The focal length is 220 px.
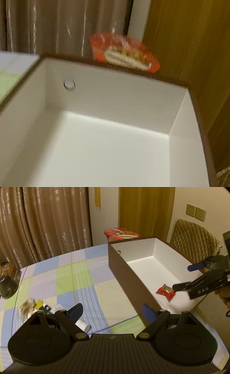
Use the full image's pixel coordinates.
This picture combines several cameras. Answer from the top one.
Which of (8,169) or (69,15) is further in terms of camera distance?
(69,15)

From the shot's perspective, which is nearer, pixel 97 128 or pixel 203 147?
pixel 203 147

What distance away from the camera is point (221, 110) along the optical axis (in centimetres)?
66.5

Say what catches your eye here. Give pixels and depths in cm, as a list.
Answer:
- brown box (117, 154): 35.0 cm

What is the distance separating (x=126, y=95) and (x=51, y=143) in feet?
0.470

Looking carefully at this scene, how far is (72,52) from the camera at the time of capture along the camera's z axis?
1495mm

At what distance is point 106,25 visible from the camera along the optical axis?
135.7 centimetres

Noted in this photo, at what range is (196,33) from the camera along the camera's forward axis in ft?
1.811

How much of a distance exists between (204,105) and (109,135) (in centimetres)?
40.2

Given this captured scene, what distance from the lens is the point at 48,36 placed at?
57.04 inches

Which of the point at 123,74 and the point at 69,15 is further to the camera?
the point at 69,15

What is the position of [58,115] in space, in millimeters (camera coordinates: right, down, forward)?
(-100, 38, 396)

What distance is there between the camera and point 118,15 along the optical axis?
51.39 inches

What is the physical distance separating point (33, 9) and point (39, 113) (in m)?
1.179

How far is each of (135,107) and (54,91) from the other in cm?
14.2

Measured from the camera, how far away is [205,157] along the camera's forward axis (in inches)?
9.23

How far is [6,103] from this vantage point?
0.242 meters

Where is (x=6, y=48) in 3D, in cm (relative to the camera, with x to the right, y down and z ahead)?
(-73.4, -34.3, 145.7)
